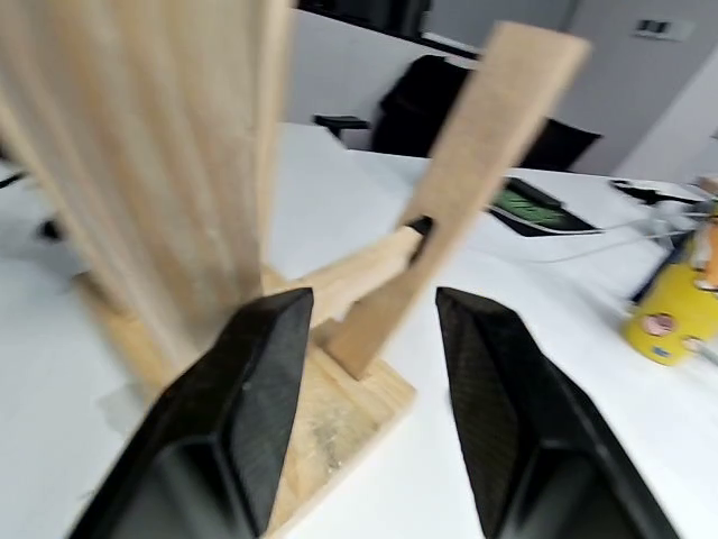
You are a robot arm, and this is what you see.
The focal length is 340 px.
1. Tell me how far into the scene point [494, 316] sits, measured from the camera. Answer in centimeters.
It's roughly 7.2 cm from the lens.
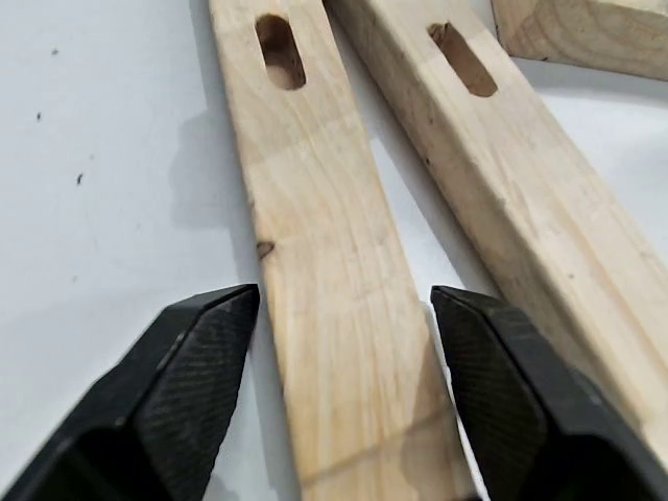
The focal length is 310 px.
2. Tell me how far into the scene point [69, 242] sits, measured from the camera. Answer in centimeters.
It's roughly 10.2 cm from the lens.
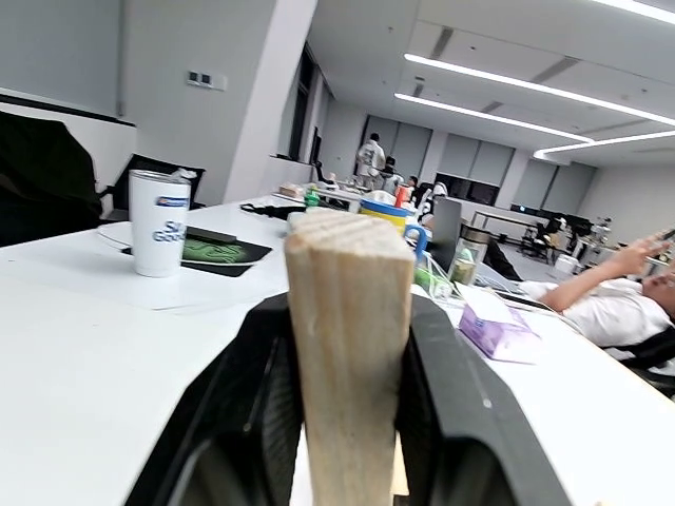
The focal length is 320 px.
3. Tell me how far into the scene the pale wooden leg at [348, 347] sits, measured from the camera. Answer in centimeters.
It's roughly 6.6 cm from the lens.
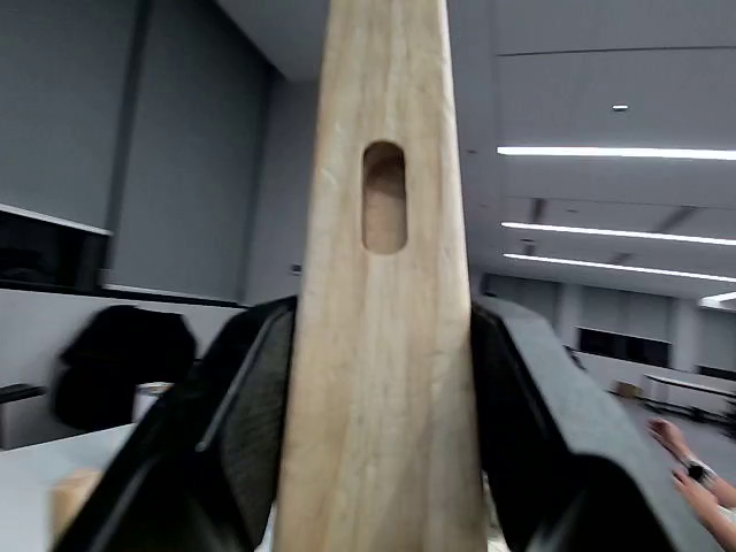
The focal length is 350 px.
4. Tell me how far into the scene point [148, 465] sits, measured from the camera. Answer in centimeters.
It's roughly 4.9 cm from the lens.
